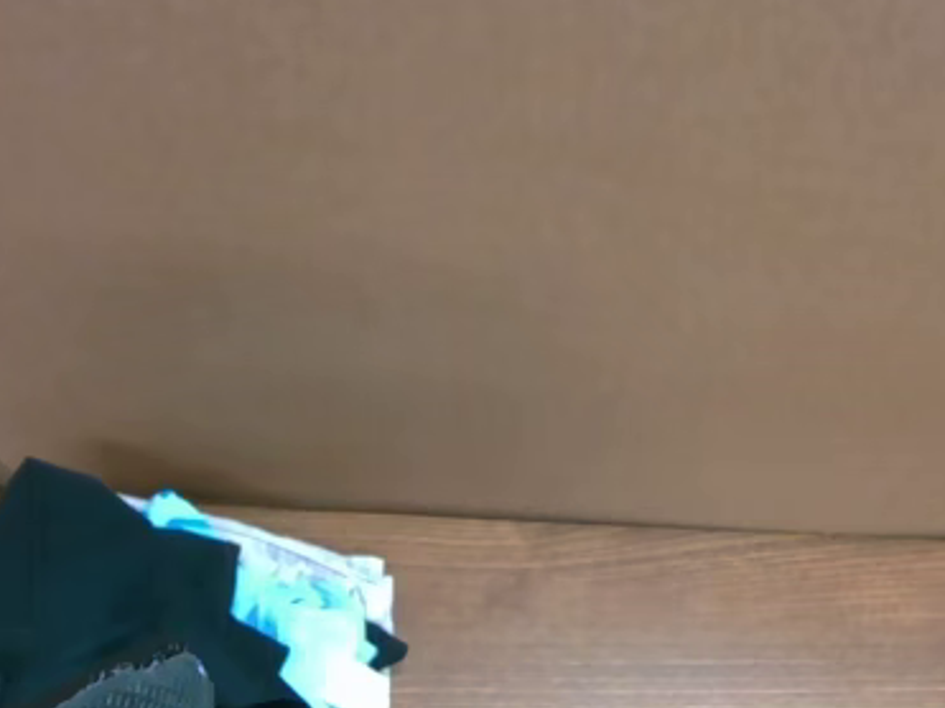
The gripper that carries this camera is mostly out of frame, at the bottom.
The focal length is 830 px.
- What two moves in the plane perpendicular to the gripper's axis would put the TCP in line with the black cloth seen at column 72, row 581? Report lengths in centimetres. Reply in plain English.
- It's 28.0 cm to the left and 21.4 cm down in the gripper's frame.
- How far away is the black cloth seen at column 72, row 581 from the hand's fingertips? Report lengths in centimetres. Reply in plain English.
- Roughly 44.9 cm.
